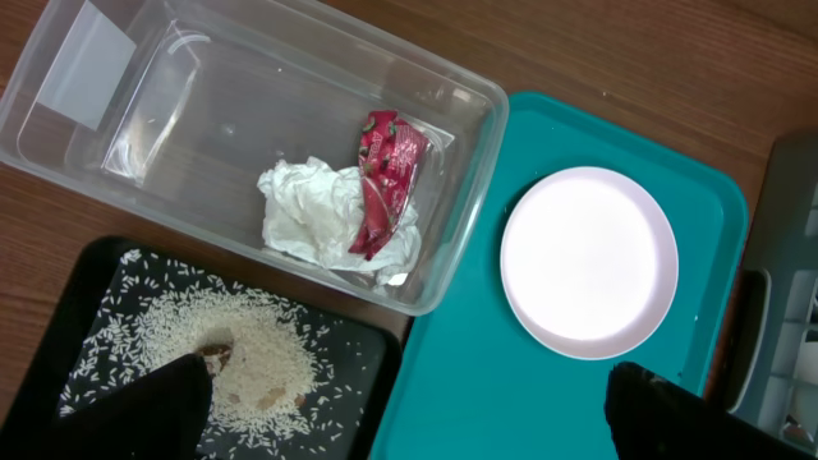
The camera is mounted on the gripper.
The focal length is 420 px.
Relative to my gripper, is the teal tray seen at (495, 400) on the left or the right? right
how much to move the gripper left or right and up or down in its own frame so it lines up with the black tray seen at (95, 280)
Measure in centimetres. 27.0 cm left, 12.1 cm down
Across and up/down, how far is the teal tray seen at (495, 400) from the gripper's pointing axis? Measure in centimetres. 8.2 cm right, 24.9 cm down
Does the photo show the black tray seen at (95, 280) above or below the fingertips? above
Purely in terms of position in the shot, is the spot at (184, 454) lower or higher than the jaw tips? lower
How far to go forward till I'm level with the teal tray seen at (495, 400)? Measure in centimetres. about 21.5 cm
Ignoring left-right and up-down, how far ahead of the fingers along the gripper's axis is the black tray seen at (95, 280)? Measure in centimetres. about 22.6 cm
